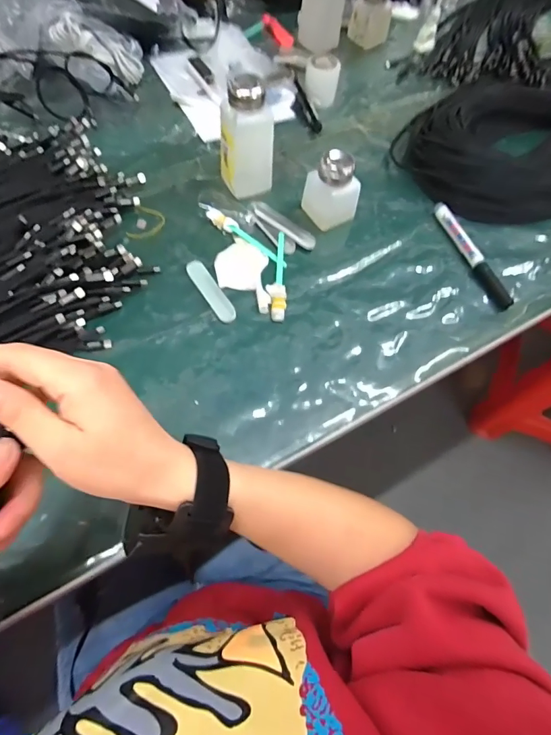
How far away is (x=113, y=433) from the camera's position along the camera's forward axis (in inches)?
8.42

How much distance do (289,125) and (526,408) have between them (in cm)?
98.8

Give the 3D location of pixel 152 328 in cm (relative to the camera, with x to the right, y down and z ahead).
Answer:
(-13.2, -4.2, 44.0)

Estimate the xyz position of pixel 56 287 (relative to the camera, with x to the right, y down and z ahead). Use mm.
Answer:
(-226, -82, 422)

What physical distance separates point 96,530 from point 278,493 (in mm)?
187

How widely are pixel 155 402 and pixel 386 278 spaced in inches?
11.90

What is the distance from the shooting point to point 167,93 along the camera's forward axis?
62.5 centimetres

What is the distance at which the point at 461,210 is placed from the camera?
56.6 centimetres

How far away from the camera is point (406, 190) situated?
22.10 inches

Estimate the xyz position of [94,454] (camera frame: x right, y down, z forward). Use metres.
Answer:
(-0.093, 0.045, 0.210)

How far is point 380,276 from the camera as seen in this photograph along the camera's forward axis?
49.4 centimetres

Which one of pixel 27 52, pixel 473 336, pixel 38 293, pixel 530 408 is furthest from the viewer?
pixel 530 408

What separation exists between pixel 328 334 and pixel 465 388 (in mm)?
1011

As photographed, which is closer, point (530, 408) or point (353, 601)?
point (353, 601)

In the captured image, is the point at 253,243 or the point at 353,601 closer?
the point at 353,601

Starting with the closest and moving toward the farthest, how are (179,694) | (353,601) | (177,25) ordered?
(179,694)
(353,601)
(177,25)

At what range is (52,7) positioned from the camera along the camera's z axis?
565 mm

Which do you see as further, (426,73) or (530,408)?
(530,408)

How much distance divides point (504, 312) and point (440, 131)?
0.297 metres

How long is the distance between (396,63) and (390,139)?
23.2 centimetres

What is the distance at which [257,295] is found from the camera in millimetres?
461

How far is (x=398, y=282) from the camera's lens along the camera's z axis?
48.8cm

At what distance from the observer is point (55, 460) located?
0.205m
